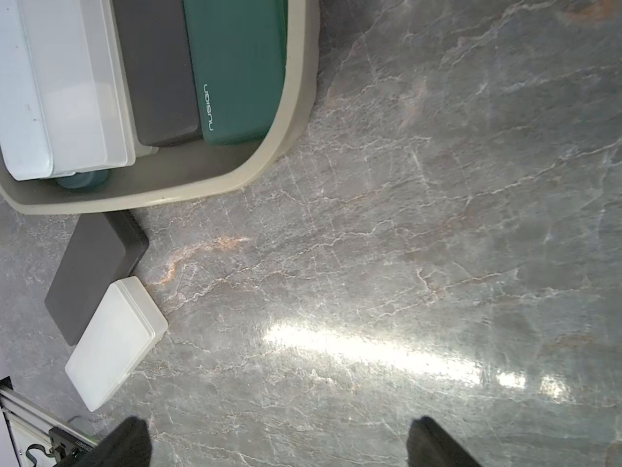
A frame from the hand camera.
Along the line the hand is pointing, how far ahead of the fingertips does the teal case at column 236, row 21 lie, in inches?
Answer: 6.3
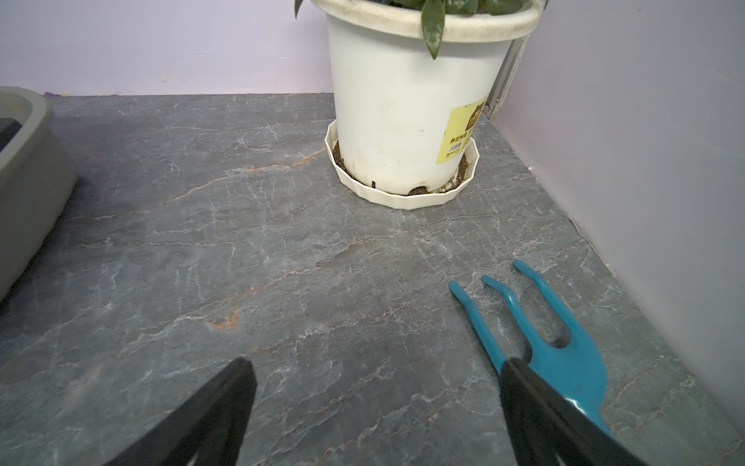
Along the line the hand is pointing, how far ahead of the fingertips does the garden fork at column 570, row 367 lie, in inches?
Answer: 1.9
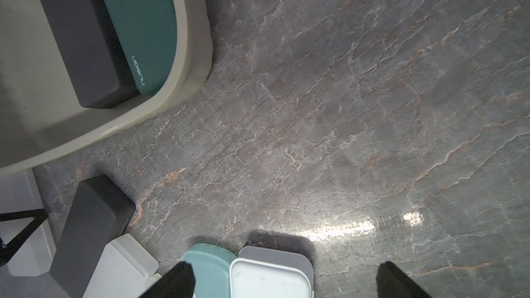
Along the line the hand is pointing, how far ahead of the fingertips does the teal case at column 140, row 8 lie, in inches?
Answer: 6.1
